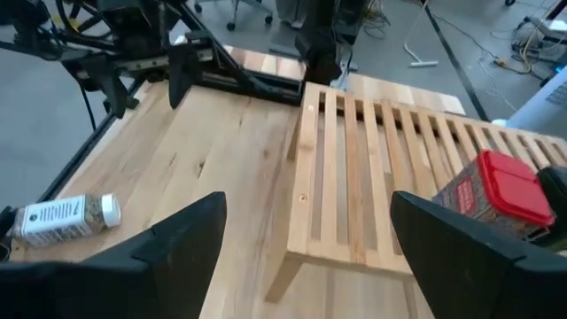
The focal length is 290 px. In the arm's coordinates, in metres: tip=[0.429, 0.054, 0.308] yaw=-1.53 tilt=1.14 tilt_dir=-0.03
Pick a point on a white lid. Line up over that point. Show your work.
White lid: at (109, 200)
Going straight down, the gripper lands: below the image
Gap right in the image ≈ -0.212 m
Gap up in the image ≈ 0.172 m
Image right, in the arm's axes = (cos(yaw), sin(yaw)) = (cos(-1.53), sin(-1.53)) = (0.041, -0.999)
Image up, in the arm's axes = (-sin(yaw), cos(yaw)) = (0.999, 0.041)
Move = gap right · image right + gap up · image up = -0.212 · (0.041, -0.999) + 0.172 · (0.999, 0.041) = (0.163, 0.219) m
Goal = tip + move = (0.429, 0.054) + (0.163, 0.219) = (0.592, 0.273) m
Length of the move = √(0.163² + 0.219²) = 0.273 m
Already lined up (within 0.02 m)? 0.273 ≥ 0.02, so no
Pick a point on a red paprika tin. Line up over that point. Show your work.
Red paprika tin: at (493, 193)
Going straight down, the gripper lands: below the image
Gap right in the image ≈ 0.161 m
Gap up in the image ≈ 0.071 m
Image right, in the arm's axes = (cos(yaw), sin(yaw)) = (cos(-1.53), sin(-1.53)) = (0.041, -0.999)
Image up, in the arm's axes = (-sin(yaw), cos(yaw)) = (0.999, 0.041)
Move = gap right · image right + gap up · image up = 0.161 · (0.041, -0.999) + 0.071 · (0.999, 0.041) = (0.078, -0.158) m
Goal = tip + move = (0.429, 0.054) + (0.078, -0.158) = (0.507, -0.104) m
Length of the move = √(0.078² + (-0.158)²) = 0.176 m
Already lined up (within 0.02 m)? 0.176 ≥ 0.02, so no
